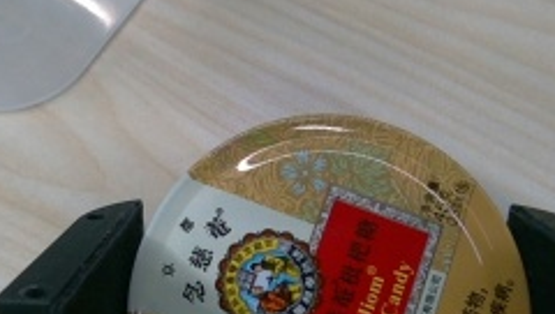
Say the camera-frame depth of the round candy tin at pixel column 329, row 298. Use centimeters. 7.2 centimeters.
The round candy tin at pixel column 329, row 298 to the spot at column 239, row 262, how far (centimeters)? 1.4 centimeters.
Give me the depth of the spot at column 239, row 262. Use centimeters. 7.3 centimeters.
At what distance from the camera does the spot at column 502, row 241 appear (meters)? 0.075 meters.
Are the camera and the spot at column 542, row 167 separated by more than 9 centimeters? Yes.
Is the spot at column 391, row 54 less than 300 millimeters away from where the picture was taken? Yes.
